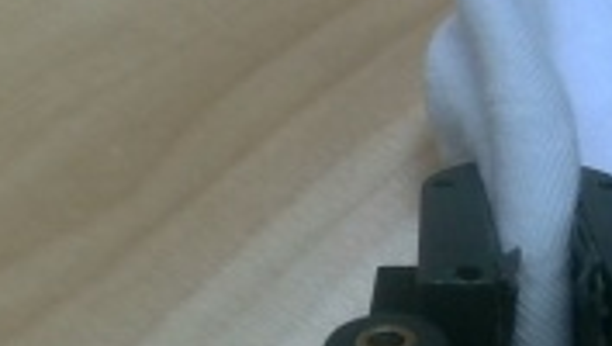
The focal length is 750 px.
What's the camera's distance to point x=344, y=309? Estimated at 112 mm.
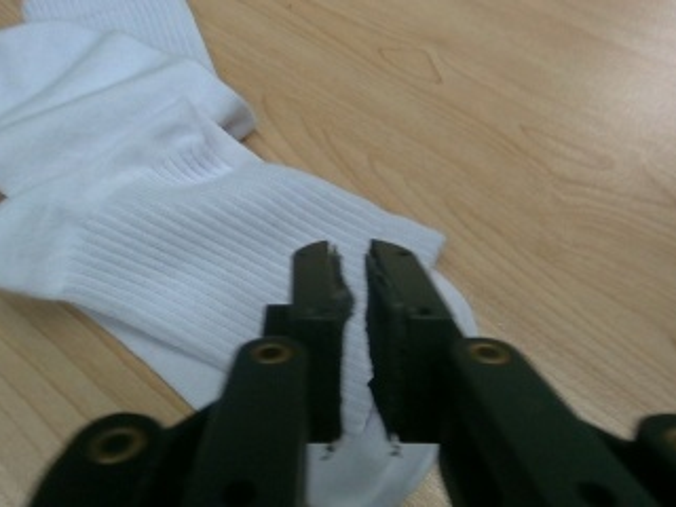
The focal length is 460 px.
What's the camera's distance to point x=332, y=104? Estimated at 190 mm.
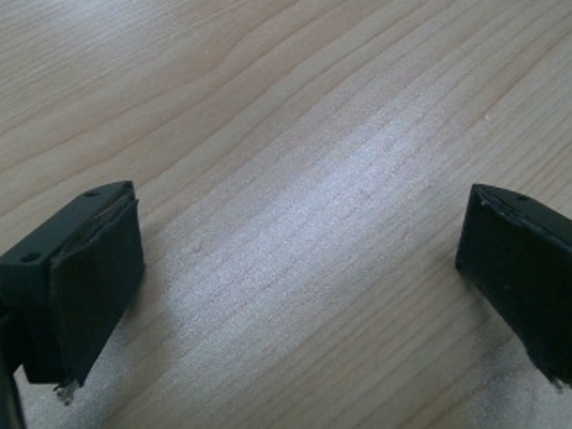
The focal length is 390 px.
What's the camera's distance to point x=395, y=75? Estimated at 130 mm.
